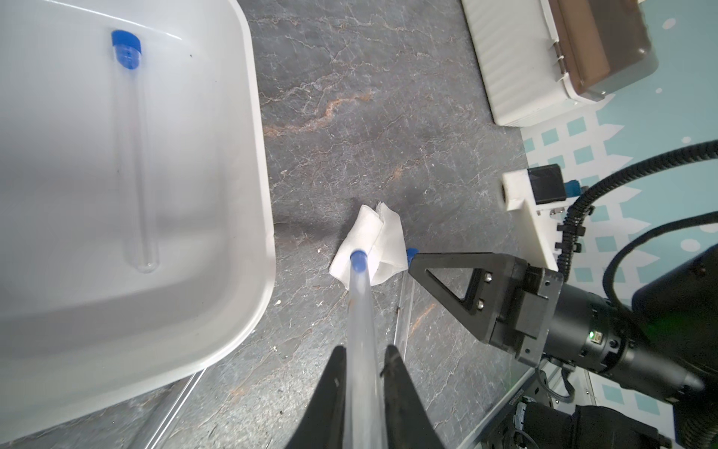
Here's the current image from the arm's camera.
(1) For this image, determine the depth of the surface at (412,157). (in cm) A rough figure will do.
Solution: 35 cm
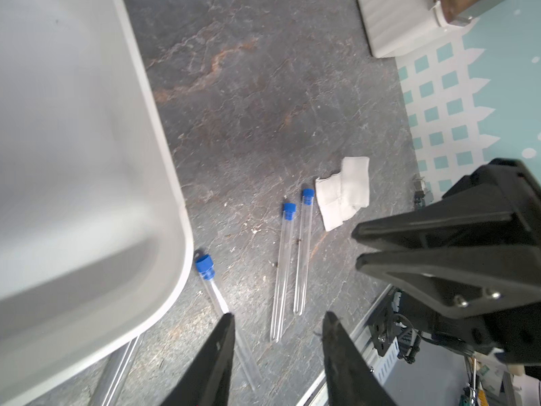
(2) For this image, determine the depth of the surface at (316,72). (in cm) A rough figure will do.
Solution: 36 cm
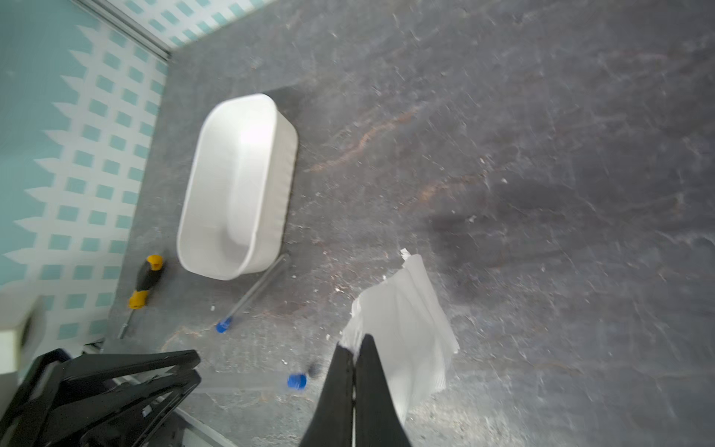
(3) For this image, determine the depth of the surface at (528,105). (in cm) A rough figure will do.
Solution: 26 cm
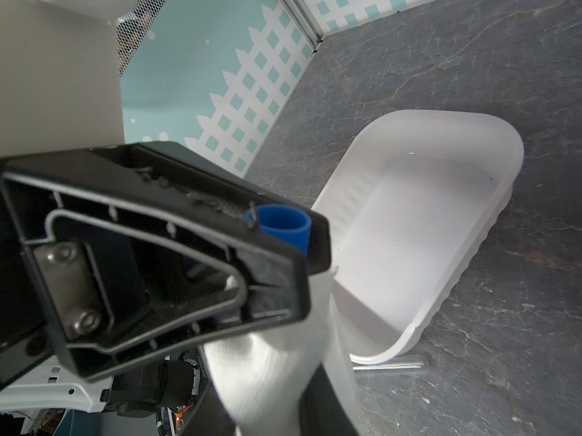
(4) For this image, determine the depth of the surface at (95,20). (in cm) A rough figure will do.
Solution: 8 cm
